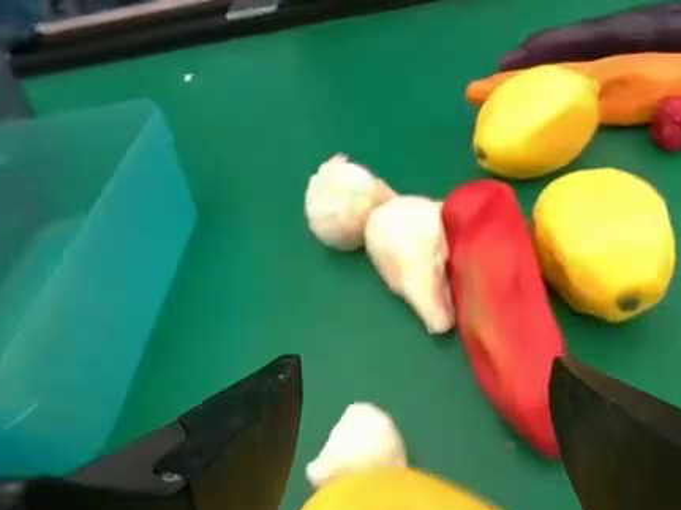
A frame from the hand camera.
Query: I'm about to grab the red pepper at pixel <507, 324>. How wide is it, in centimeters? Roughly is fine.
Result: Approx. 3 centimeters.
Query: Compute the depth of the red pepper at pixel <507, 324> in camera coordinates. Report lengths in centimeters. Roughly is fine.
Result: Approx. 18 centimeters.
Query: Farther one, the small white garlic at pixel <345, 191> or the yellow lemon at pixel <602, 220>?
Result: The small white garlic.
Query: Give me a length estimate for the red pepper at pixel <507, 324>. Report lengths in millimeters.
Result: Approx. 114 millimeters.
